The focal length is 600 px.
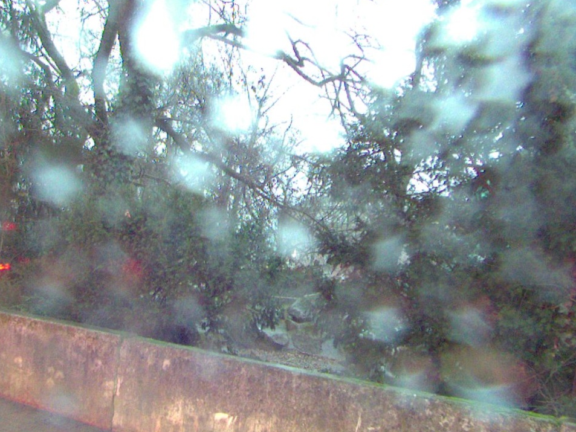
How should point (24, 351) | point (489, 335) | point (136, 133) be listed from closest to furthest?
point (24, 351), point (489, 335), point (136, 133)

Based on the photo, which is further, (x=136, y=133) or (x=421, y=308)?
(x=136, y=133)

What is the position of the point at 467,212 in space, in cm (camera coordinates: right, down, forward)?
(189, -1, 671)

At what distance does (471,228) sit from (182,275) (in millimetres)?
3249

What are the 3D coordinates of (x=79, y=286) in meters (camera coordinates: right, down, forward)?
(-2.28, 0.73, 6.28)

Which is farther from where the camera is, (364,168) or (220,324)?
(220,324)

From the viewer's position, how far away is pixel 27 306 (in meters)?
8.31

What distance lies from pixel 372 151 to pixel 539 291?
1863mm

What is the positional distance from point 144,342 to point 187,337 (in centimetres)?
49

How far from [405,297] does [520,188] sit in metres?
1.39

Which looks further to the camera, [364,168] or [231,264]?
[231,264]

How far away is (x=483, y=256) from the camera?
5.72 m

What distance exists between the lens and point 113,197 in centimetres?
653

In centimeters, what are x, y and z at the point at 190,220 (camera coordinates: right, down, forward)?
(-103, 4, 619)

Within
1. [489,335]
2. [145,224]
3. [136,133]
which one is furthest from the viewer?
[136,133]

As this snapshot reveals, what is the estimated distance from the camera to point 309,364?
1690cm

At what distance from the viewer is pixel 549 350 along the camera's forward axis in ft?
18.3

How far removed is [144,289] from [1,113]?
3784 mm

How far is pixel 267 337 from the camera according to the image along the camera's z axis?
6618 millimetres

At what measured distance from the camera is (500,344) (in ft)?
18.1

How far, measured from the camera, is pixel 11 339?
5.42 meters

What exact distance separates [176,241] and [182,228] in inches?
5.9

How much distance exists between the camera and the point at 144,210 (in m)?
6.30
